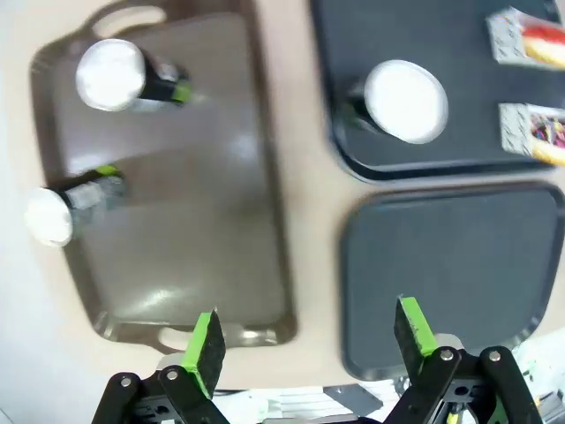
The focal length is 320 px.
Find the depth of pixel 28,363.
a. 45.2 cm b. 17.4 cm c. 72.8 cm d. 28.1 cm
a. 45.2 cm
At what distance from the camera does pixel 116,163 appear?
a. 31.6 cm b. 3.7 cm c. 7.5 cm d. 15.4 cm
a. 31.6 cm
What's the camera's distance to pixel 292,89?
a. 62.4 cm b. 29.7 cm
b. 29.7 cm
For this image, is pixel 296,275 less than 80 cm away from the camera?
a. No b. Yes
b. Yes
